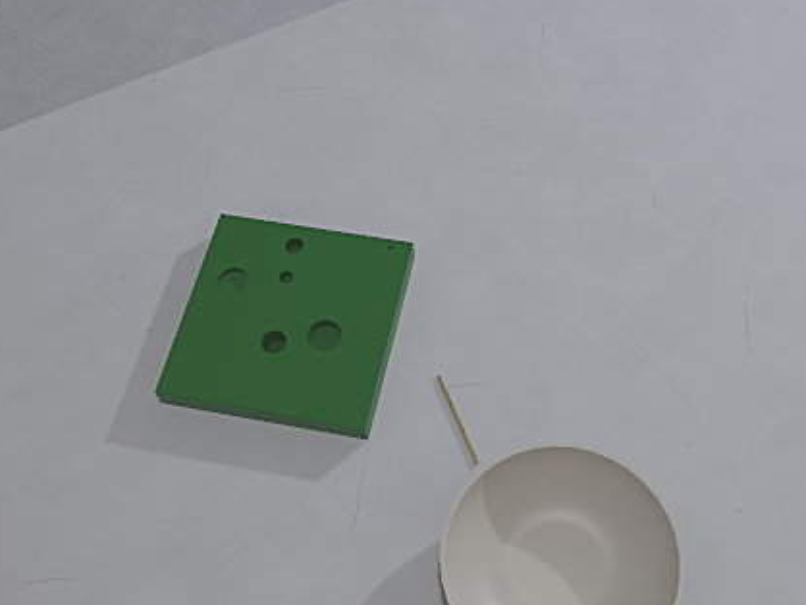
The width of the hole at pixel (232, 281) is 25 mm.
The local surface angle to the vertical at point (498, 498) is 49 deg.
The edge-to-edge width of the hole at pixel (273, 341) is 20 mm.
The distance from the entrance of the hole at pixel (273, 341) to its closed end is 17 mm.
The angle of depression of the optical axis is 60 deg.
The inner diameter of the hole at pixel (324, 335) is 26 mm.
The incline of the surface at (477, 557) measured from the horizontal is 34 deg.
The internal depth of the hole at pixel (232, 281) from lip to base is 5 mm.
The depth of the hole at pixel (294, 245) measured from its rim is 13 mm.
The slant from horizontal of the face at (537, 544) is 0 deg.
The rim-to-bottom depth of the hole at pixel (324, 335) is 10 mm.
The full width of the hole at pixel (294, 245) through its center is 15 mm.
